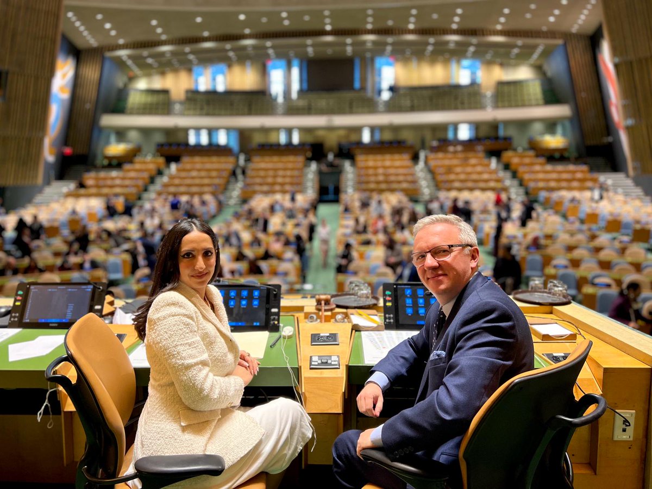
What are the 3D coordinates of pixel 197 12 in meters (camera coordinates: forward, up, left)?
(17.33, 8.29, 4.59)

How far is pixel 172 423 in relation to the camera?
64.4 inches

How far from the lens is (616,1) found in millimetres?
8555

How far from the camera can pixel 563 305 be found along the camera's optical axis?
10.1 feet

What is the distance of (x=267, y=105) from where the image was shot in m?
24.5

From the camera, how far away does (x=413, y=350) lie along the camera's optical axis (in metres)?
2.04

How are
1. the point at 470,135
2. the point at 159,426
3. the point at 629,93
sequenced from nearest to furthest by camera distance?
the point at 159,426 < the point at 629,93 < the point at 470,135

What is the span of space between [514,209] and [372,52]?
481 inches

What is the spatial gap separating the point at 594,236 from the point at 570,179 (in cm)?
868

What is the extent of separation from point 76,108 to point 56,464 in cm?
2186

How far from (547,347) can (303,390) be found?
49.6 inches

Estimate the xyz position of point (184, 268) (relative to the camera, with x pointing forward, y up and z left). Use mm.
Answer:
(1790, -89, 522)

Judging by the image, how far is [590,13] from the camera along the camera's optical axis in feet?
59.2

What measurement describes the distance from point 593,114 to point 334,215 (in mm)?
13070

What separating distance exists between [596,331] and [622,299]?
2.08 meters

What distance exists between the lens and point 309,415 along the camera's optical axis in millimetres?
2328

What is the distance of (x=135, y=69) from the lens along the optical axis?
24.9 metres

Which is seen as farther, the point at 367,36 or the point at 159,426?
the point at 367,36

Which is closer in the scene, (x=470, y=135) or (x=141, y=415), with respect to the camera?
(x=141, y=415)

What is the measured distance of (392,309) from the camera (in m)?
2.81

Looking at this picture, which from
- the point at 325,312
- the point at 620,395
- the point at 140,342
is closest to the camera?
the point at 620,395

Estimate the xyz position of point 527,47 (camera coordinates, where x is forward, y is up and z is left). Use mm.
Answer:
(21891, 8882, -9078)

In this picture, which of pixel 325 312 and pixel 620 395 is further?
pixel 325 312
